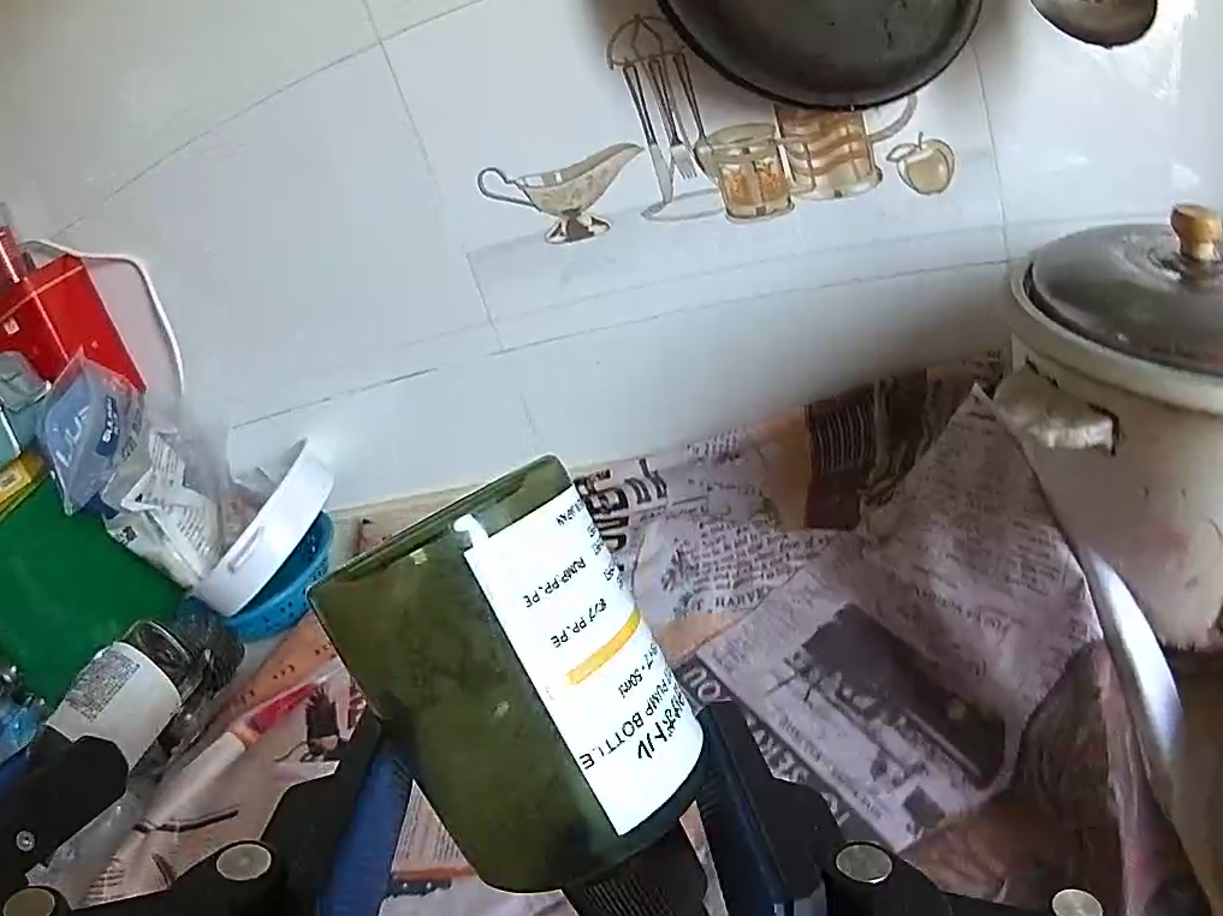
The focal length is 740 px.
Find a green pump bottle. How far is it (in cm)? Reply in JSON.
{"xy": [492, 691], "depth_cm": 9.1}
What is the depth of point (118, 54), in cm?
48.9
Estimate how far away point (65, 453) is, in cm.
54.7
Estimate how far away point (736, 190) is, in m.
0.491
